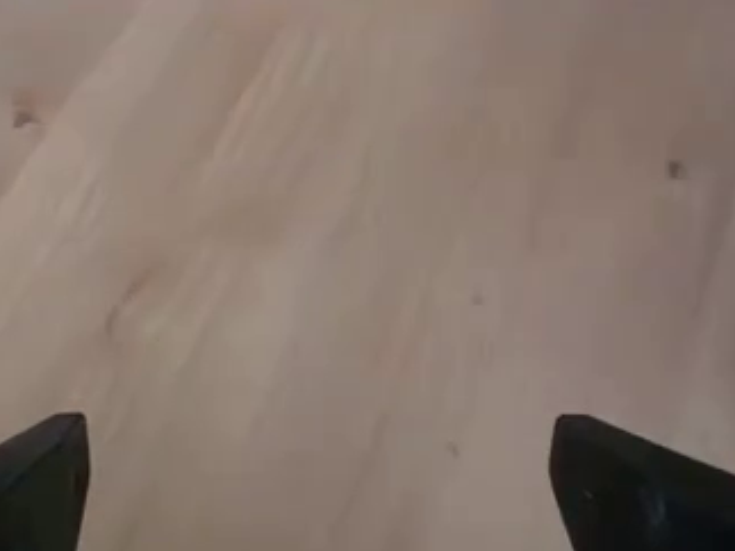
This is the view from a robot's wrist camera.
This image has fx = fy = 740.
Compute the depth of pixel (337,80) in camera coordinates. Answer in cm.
21.4 cm.

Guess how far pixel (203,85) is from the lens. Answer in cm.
20.9 cm.

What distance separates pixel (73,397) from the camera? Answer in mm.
165 mm.

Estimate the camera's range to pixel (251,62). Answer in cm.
21.4 cm.

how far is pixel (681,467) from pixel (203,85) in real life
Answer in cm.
16.4 cm.

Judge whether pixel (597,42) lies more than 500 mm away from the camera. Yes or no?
No.

